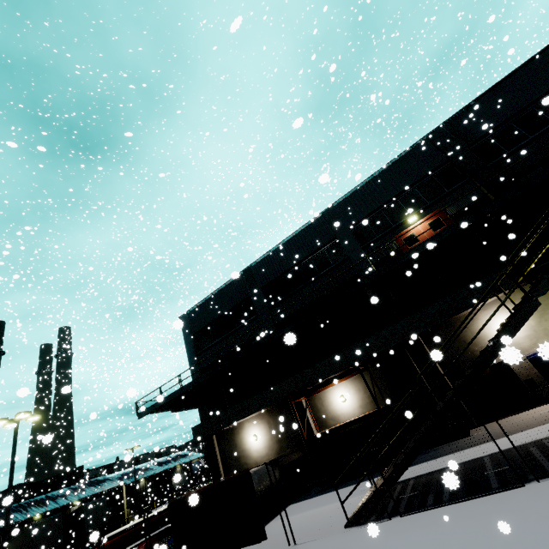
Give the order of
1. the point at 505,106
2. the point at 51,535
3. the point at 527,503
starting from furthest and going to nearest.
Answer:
the point at 51,535, the point at 505,106, the point at 527,503

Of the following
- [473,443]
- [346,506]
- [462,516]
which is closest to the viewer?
[462,516]

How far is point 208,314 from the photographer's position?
24016 millimetres

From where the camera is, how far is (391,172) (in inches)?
722

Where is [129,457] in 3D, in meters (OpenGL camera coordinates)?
(-3.42, -4.30, -6.45)

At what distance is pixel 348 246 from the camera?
60.4 ft

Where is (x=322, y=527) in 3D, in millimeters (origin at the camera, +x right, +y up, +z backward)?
(1535, -8030, -8695)

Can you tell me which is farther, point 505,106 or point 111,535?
point 111,535

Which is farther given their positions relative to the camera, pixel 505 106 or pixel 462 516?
pixel 505 106

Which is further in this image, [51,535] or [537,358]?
[51,535]

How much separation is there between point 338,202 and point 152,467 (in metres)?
68.9

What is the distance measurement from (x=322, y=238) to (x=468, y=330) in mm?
10301

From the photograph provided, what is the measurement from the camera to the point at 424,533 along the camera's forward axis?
5648mm

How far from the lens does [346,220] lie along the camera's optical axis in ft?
63.1

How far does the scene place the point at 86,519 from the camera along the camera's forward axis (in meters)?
32.6

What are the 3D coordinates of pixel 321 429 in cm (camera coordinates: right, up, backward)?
(282, -932, -1653)

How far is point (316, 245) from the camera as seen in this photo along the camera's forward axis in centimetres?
1997

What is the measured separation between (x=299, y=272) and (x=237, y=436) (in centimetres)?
1249

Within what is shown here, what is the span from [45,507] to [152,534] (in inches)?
1209

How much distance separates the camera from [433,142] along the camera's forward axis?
17.2m

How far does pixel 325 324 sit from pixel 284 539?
35.3ft

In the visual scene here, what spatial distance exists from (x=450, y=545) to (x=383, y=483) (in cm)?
300

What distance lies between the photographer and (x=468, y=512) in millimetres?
5723
